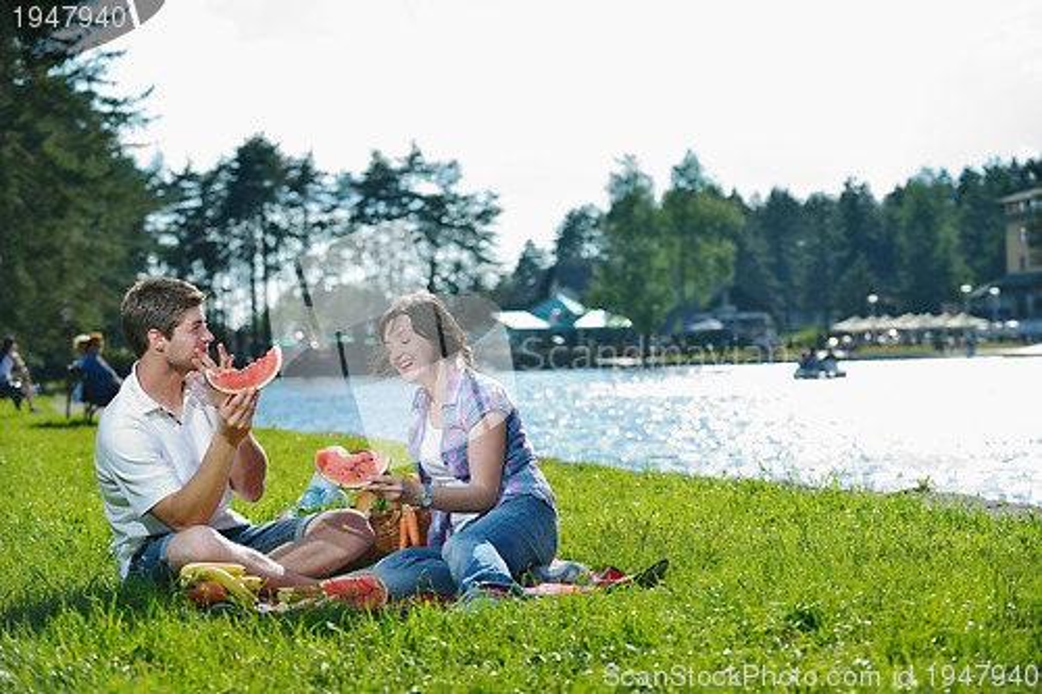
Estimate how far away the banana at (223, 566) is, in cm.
484.4
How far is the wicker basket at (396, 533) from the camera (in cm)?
586.3
